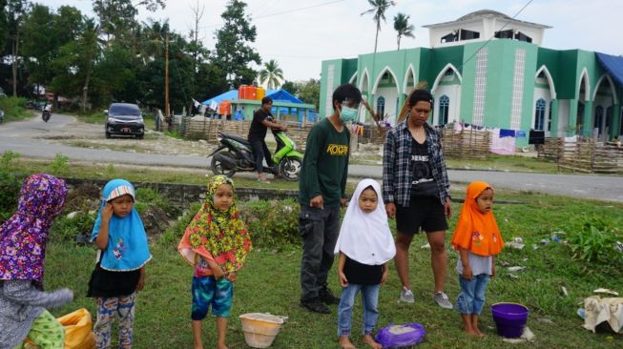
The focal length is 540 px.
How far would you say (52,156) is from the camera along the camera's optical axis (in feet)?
44.9

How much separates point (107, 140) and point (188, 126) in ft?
19.1

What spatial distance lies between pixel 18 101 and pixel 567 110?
139 feet

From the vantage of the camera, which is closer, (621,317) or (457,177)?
(621,317)

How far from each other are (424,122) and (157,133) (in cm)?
2772

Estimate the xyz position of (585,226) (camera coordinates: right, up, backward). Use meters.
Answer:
(3.20, -0.61, -6.36)

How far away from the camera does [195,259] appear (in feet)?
12.0

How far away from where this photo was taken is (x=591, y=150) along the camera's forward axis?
65.7ft

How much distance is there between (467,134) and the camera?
24469mm

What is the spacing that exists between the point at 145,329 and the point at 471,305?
2.48 m

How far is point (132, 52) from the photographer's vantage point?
58.8 meters

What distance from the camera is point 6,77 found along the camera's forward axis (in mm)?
69062

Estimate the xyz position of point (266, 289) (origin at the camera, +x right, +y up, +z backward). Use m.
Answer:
(-0.42, -1.07, -5.07)

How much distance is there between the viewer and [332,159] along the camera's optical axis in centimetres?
464

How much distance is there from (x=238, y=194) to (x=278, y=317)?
452 centimetres

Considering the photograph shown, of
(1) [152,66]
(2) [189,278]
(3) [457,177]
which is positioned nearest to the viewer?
(2) [189,278]

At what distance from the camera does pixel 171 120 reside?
32.6 m

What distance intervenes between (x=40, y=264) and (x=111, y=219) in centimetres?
52

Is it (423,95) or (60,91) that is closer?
(423,95)

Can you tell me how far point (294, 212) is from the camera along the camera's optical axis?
6.87 meters

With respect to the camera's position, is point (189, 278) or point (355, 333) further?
point (189, 278)

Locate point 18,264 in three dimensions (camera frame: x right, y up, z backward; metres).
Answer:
(-1.56, -0.48, -2.90)

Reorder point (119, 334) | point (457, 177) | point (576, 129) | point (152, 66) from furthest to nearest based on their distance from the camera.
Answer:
point (152, 66) → point (576, 129) → point (457, 177) → point (119, 334)
